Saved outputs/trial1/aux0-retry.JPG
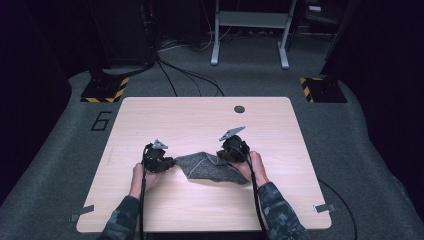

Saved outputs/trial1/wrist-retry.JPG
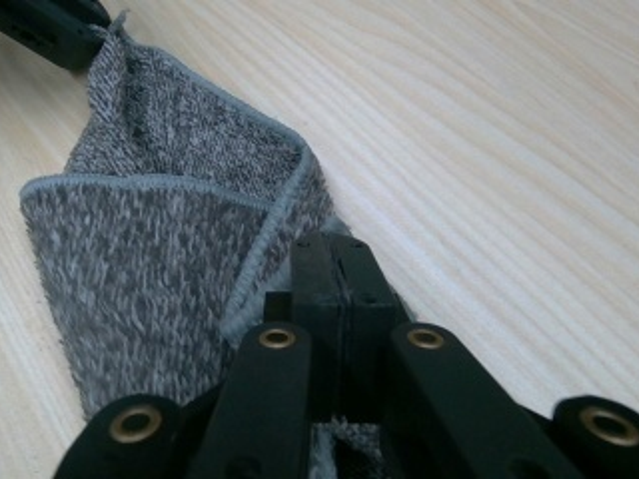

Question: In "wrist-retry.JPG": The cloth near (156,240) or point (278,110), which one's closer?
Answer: cloth near (156,240)

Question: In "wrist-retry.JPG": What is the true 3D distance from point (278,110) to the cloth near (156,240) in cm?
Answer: 9

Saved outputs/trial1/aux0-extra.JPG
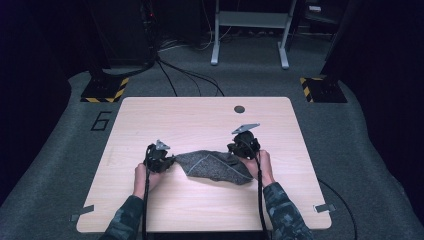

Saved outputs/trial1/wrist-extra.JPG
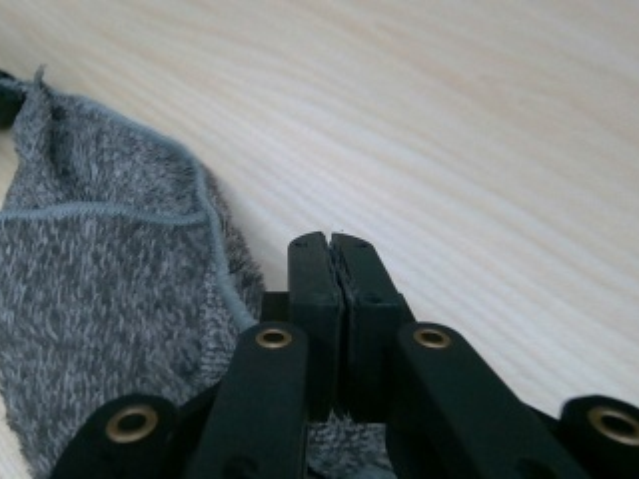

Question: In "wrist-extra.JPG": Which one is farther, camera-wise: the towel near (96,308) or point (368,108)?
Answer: point (368,108)

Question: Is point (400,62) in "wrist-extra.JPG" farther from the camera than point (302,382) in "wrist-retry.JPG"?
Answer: yes

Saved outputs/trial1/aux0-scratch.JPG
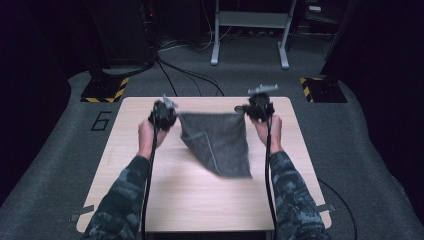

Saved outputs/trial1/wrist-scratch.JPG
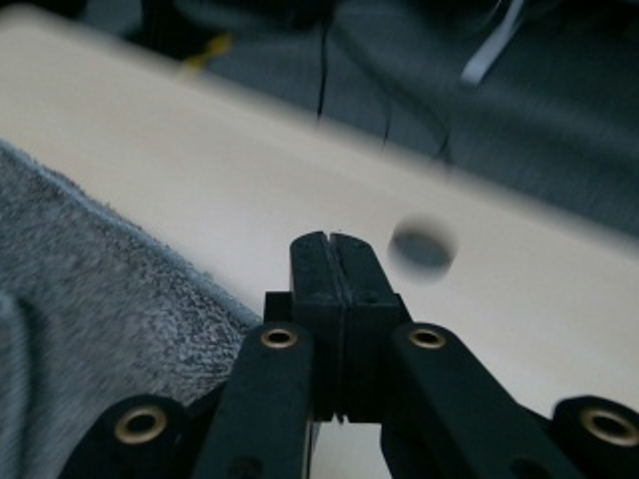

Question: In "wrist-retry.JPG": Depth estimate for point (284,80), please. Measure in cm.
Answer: 21

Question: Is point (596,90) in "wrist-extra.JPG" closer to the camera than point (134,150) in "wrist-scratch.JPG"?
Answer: yes

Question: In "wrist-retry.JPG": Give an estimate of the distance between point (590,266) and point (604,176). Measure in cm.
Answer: 5

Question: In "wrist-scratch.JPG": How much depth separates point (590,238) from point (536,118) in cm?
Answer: 113

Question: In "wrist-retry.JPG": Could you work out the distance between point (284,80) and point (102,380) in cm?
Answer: 16

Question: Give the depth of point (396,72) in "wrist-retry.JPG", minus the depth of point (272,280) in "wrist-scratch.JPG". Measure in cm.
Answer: -10

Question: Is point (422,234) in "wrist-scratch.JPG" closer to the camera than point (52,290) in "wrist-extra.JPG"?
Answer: no

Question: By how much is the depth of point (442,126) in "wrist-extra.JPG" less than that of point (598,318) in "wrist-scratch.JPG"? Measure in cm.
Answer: 9

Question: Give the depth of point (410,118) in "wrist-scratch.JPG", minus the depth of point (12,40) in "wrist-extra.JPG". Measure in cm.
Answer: 119

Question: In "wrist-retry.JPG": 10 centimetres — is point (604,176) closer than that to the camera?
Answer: no

